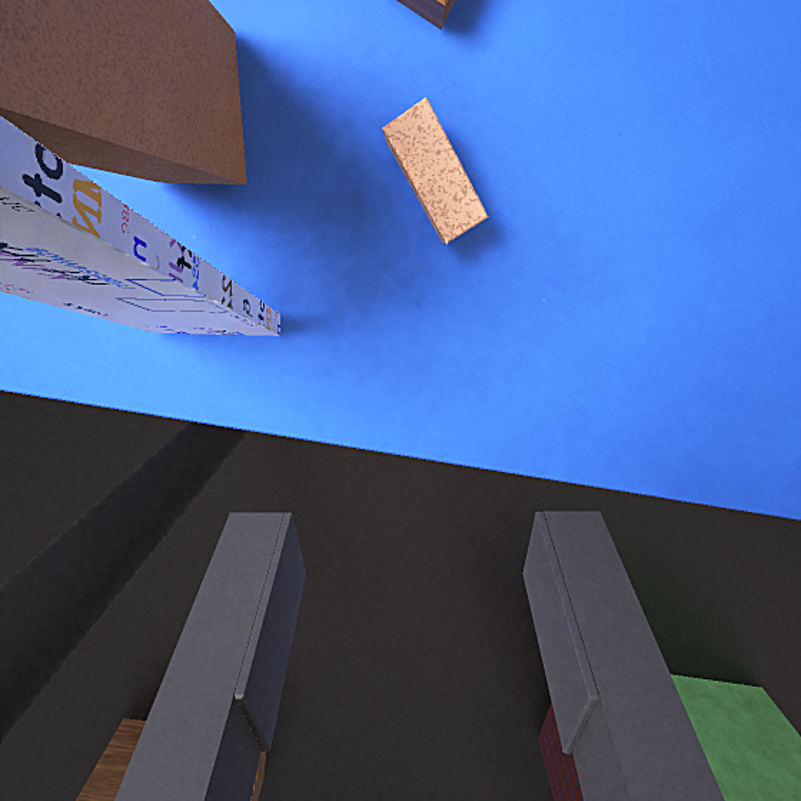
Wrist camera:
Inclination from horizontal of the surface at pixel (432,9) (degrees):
90°
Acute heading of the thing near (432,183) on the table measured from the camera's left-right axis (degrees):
58°
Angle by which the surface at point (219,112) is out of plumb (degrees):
0°
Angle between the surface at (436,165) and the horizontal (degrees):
0°
